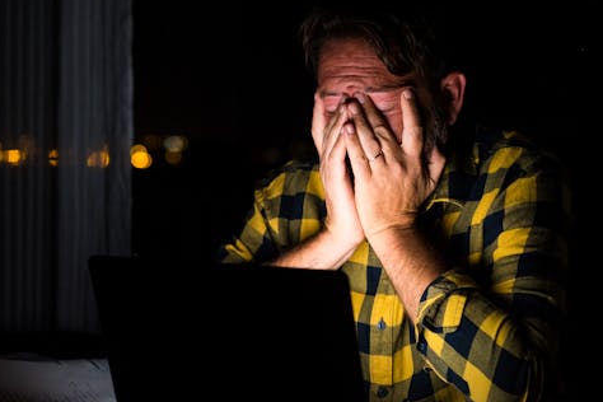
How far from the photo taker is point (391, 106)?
1.82 meters

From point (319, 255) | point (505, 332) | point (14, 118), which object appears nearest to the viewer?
point (505, 332)

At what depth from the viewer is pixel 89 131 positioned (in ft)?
8.31

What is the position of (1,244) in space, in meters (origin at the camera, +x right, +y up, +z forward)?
(-0.69, -0.10, 2.41)

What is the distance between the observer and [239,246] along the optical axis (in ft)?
6.66

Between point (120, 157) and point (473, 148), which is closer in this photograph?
point (473, 148)

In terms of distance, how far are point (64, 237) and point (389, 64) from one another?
3.51 ft

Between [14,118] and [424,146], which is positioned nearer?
[424,146]

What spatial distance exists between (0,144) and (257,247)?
74 cm

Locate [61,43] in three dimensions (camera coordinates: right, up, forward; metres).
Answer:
(-0.58, 0.38, 2.50)

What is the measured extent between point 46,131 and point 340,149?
1007 mm

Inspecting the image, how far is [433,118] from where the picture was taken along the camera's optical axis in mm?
1850

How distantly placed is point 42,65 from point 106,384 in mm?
1163

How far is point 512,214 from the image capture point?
1688 mm

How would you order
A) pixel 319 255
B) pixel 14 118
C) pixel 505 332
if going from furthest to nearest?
pixel 14 118 > pixel 319 255 > pixel 505 332

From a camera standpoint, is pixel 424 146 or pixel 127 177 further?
pixel 127 177

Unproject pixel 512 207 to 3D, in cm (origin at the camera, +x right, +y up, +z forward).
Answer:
(34, -1, 169)

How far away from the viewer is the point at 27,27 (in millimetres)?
2417

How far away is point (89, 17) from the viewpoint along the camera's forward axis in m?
2.51

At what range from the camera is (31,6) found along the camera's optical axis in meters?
2.42

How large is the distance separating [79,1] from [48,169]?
0.41 m

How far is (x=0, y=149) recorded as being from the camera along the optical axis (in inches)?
93.9

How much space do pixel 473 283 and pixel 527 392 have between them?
172 millimetres
